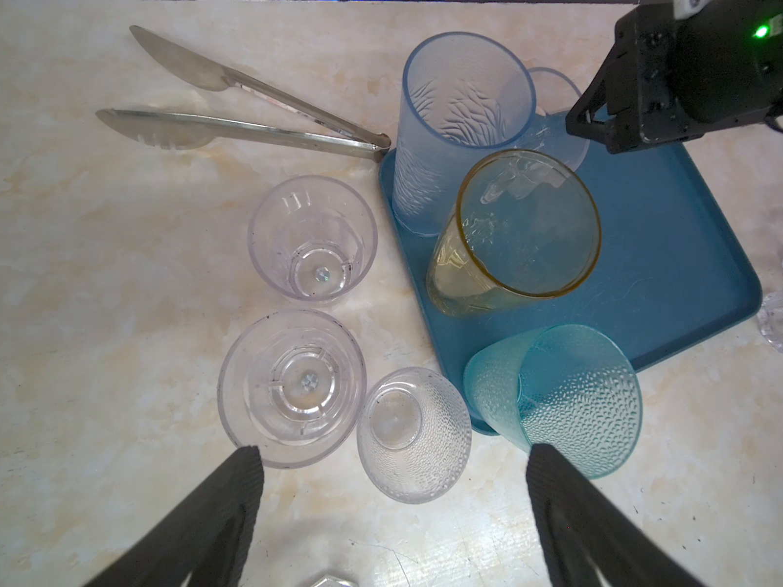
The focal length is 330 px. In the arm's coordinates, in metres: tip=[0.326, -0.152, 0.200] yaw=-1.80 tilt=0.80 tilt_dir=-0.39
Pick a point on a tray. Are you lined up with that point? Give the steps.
Tray: pixel (672, 286)
Going straight down, the gripper lands at: (362, 430)
Gap right in the picture ≈ 0.337 m
Gap up in the picture ≈ 0.121 m
Picture right, in the arm's axes = (cos(yaw), sin(yaw)) = (cos(-1.80), sin(-1.80)) = (-0.227, -0.974)
Picture up, in the arm's axes = (-sin(yaw), cos(yaw)) = (0.974, -0.227)
Move = gap right × picture right + gap up × picture up = 0.337 × (-0.227, -0.974) + 0.121 × (0.974, -0.227) = (0.041, -0.356) m
Goal = tip + move = (0.326, -0.152) + (0.041, -0.356) = (0.367, -0.508) m
Length of the move = √(0.041² + (-0.356)²) = 0.358 m
Lined up (within 0.02 m)? 0.358 ≥ 0.02, so no
